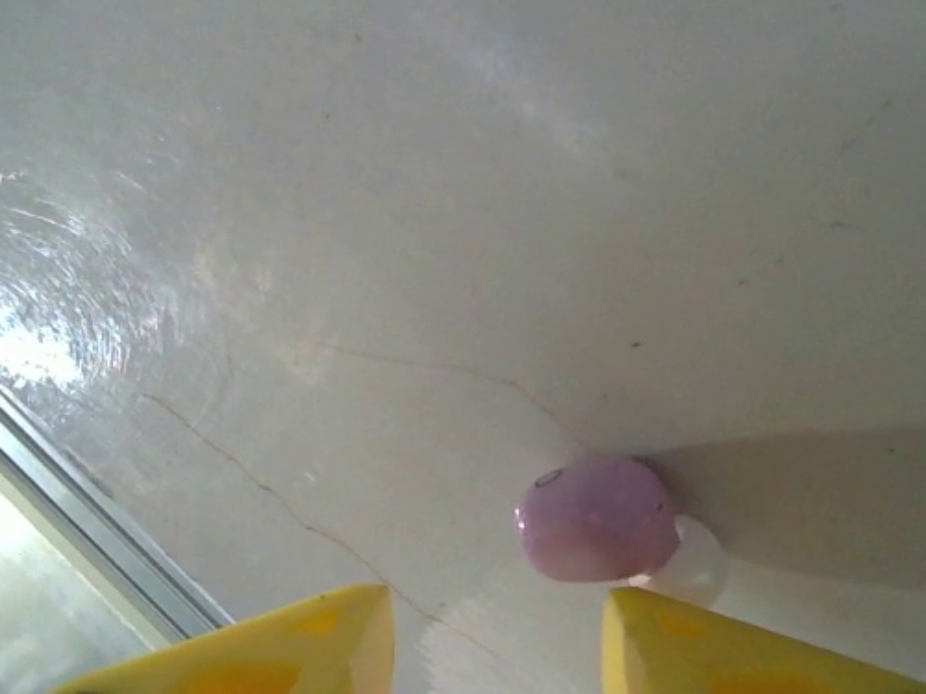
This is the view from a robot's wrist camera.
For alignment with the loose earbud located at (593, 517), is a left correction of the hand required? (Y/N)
N
